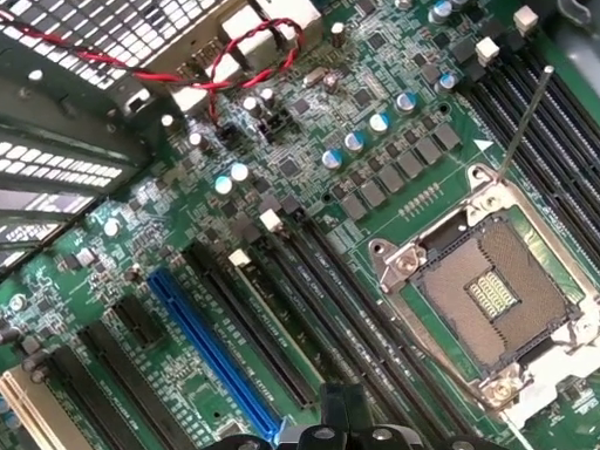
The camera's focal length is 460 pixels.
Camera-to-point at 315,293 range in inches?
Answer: approx. 8.4 in
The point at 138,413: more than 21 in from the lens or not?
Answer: no
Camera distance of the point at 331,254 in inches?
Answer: approx. 8.1 in
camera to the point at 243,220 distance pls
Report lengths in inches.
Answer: approx. 8.3 in
